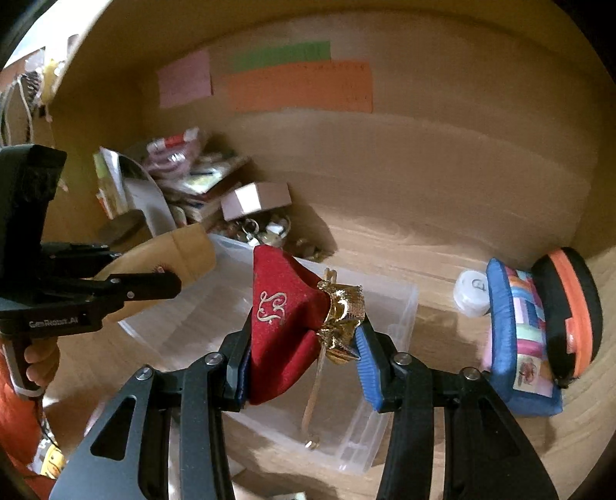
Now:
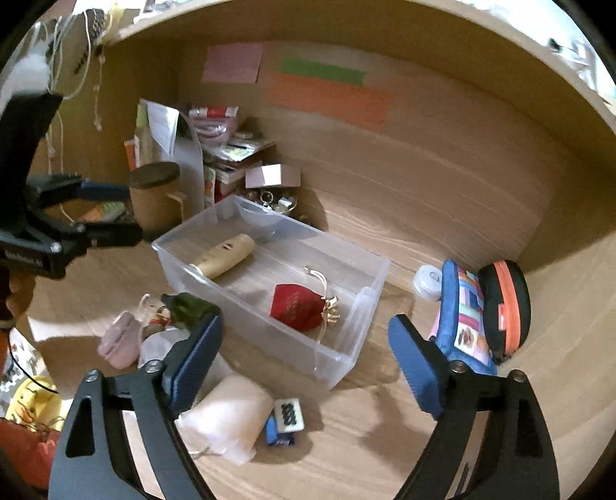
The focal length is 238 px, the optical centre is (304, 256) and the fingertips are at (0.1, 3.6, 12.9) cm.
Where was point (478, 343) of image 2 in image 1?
[541, 372]
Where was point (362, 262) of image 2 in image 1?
[384, 289]
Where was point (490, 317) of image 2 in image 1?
[555, 335]
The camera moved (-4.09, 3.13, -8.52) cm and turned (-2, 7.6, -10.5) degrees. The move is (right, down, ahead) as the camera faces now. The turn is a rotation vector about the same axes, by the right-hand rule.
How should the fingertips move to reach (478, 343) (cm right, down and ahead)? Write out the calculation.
In image 1: (541, 372)
Lens distortion: too large to triangulate
Depth by eye ≈ 23.4 cm
Right of the camera ≈ 22.8 cm
Down from the camera ≈ 11.4 cm
Offset = (right, down, depth) - fingertips = (22.8, 11.4, 23.4) - (0.1, 3.6, 12.9) = (22.7, 7.8, 10.5) cm
Between the fingers? no
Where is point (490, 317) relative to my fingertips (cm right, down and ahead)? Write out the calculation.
In image 1: (555, 335)
Lens distortion: too large to triangulate
Depth by eye ≈ 23.5 cm
Right of the camera ≈ 24.5 cm
Down from the camera ≈ 8.0 cm
Offset = (right, down, depth) - fingertips = (24.5, 8.0, 23.5) - (0.1, 3.6, 12.9) = (24.4, 4.4, 10.6) cm
Between the fingers? no
